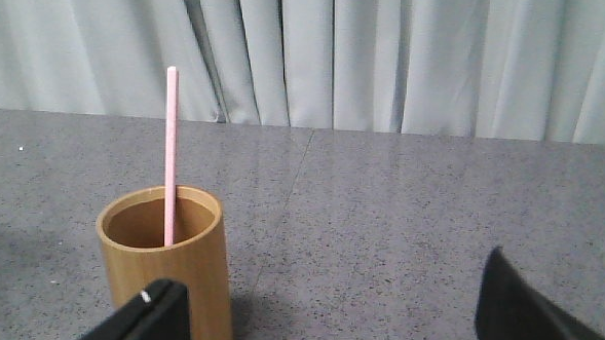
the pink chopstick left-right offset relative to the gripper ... 11.4 centimetres to the left.
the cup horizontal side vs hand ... Left.
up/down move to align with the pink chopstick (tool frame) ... 0.8 centimetres up.
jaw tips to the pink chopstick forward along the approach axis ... 27.5 centimetres.
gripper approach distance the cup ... 23.5 centimetres.
